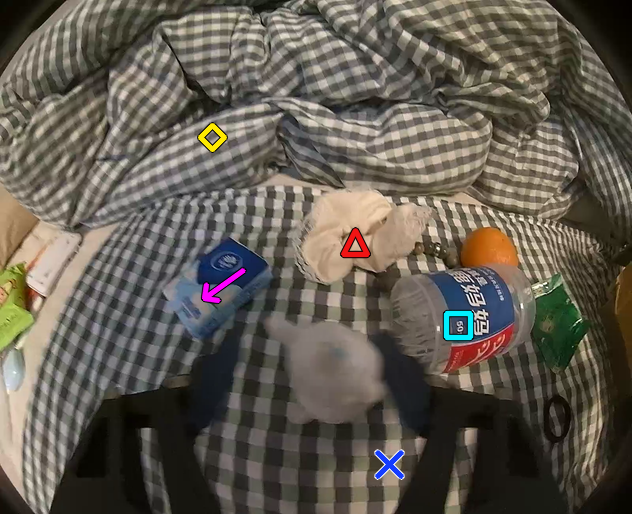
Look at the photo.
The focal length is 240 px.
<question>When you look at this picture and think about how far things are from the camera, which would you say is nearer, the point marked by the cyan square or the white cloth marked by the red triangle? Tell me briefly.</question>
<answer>The point marked by the cyan square.</answer>
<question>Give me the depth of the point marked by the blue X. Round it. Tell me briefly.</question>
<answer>The camera is 4 in from the point marked by the blue X.</answer>
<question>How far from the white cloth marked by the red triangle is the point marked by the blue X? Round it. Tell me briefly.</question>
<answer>6 in or so.</answer>
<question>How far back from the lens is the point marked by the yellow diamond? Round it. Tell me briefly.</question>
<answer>Close to 8 in.</answer>
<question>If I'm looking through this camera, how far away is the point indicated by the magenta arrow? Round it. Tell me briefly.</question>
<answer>It's 6 in away.</answer>
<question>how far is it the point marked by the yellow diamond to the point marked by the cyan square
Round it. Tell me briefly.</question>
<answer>~10 in</answer>
